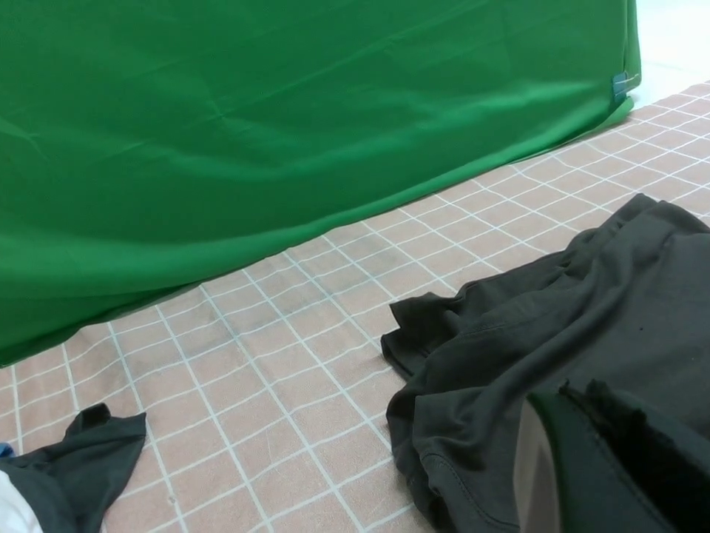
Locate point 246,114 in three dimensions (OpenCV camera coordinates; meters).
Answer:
(-0.105, -0.147, 0.643)

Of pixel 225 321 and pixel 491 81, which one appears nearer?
pixel 225 321

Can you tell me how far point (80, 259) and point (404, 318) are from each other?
1.029ft

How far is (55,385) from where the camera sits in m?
0.579

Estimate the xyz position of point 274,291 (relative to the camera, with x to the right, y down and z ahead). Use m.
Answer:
(-0.079, 0.024, 0.650)

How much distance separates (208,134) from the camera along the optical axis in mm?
633

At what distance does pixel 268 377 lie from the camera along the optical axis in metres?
0.541

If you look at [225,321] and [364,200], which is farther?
[364,200]

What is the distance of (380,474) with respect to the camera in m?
0.438

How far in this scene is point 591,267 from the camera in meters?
0.549

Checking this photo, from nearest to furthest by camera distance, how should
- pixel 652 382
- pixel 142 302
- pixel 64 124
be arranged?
pixel 652 382 < pixel 64 124 < pixel 142 302

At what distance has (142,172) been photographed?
61.9 cm

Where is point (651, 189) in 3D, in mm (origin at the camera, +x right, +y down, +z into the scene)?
(300, -78, 697)

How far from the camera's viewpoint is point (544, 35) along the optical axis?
764mm

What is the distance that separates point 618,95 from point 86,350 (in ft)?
2.238

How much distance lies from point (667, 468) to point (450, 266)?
551 millimetres

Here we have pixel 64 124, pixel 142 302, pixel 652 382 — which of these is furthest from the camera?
pixel 142 302

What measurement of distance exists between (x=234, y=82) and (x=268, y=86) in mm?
33

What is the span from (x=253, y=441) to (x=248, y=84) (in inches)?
13.24

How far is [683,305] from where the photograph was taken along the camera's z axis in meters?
0.519

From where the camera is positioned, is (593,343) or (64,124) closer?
(593,343)

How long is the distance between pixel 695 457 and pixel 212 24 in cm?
58.4

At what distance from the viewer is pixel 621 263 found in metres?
0.546
